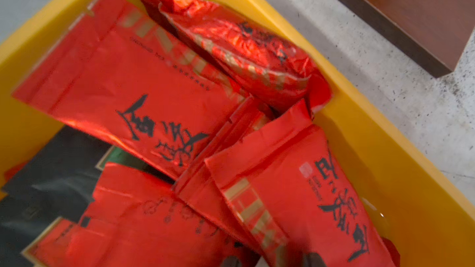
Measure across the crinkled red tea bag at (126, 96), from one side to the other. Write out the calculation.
Real span ≈ 5.1 cm
Edges: (96, 136), (173, 37)
Span in the image = √((173 - 96)² + (136 - 37)²) = 125 px
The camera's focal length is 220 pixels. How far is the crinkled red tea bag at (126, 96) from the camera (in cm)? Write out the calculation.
Depth = focal length × real span / span in the image = 220 × 5.1 / 125 = 9.0 cm
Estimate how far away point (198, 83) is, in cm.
10.2
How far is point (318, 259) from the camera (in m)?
0.087
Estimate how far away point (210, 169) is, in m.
0.090
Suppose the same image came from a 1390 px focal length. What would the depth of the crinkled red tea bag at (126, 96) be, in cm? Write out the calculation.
Depth = focal length × real span / span in the image = 1390 × 5.1 / 125 = 56.7 cm
